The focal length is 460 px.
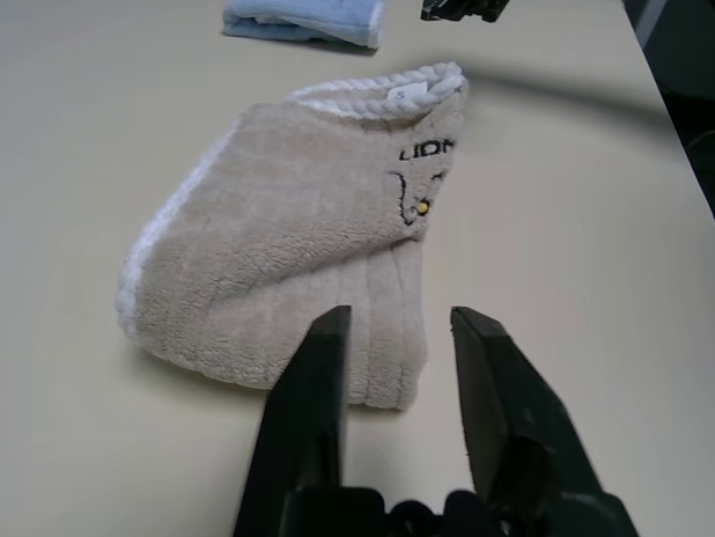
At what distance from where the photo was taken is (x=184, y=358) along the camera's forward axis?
0.178 meters

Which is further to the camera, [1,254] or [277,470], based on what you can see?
[1,254]

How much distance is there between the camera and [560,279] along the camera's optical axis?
0.793 ft

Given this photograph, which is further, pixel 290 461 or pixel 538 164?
pixel 538 164

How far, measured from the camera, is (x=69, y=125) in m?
0.333

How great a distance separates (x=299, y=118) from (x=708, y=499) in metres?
0.248

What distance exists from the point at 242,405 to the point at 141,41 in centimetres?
41.7

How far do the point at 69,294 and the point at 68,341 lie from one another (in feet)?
0.101

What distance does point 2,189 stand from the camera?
0.918ft

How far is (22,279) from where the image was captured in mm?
229

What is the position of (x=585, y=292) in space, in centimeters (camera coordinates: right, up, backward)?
(11.9, -1.2, -23.6)

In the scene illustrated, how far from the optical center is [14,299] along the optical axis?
221 mm

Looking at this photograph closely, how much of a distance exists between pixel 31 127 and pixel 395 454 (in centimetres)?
34.2

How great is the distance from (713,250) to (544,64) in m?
0.256

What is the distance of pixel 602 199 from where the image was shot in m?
0.292

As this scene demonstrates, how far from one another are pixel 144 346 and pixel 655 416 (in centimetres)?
21.3

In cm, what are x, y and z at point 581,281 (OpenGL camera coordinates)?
(11.9, -0.7, -24.1)

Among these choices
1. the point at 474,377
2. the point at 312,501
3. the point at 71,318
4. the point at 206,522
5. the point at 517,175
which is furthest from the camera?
the point at 517,175

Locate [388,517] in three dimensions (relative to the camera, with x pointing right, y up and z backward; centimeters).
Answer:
(0.4, -3.4, -6.0)

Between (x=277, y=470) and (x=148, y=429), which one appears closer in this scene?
(x=277, y=470)

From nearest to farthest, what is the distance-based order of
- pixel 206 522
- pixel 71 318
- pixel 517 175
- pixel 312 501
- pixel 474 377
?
pixel 312 501 → pixel 474 377 → pixel 206 522 → pixel 71 318 → pixel 517 175

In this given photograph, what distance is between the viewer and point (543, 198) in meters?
0.290

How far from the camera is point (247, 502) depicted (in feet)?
0.206
